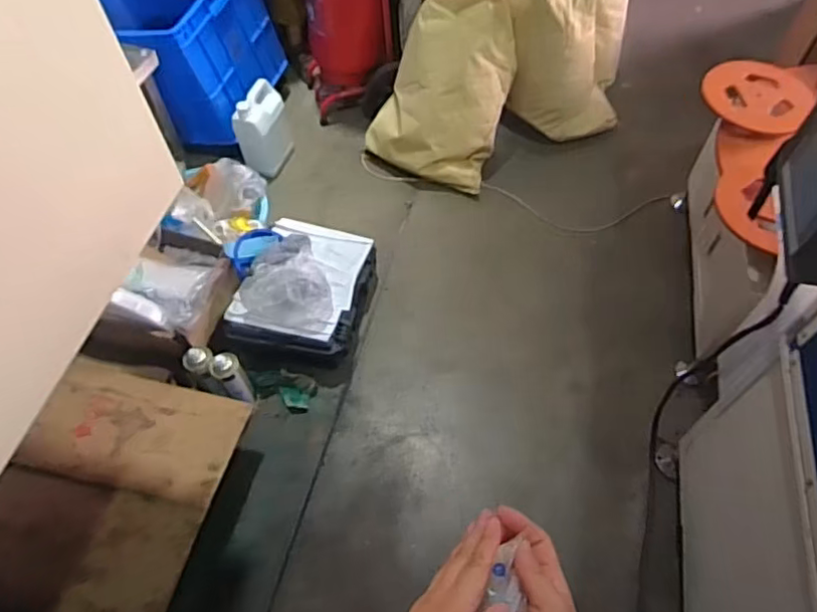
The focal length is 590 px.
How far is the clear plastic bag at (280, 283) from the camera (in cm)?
153.2
